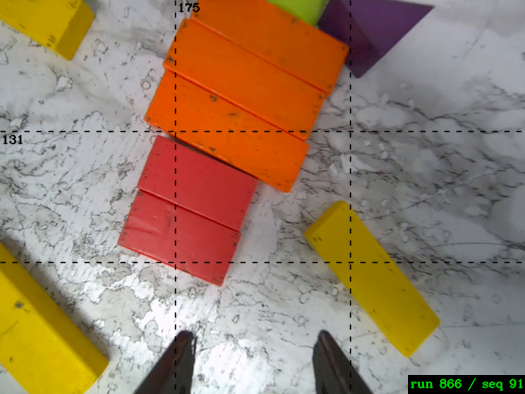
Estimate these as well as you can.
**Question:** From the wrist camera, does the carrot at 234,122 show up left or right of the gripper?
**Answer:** left

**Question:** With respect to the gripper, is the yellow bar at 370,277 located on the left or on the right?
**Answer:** right

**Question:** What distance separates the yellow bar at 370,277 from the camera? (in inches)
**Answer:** 6.1 inches

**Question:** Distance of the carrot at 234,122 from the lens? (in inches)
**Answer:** 6.0 inches

